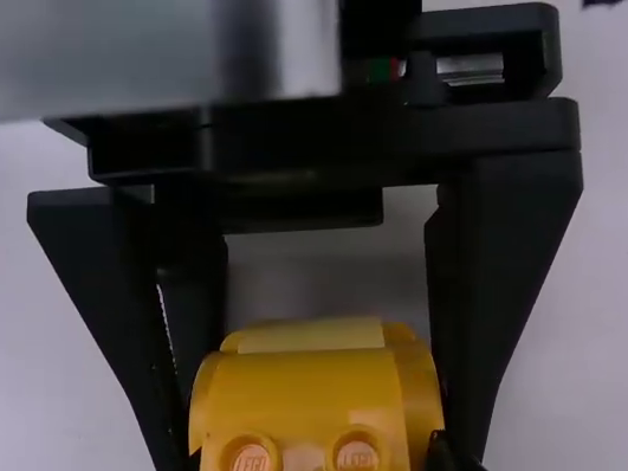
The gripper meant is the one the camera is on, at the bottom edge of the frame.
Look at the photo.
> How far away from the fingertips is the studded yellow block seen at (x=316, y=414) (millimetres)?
About 24 millimetres straight-line.
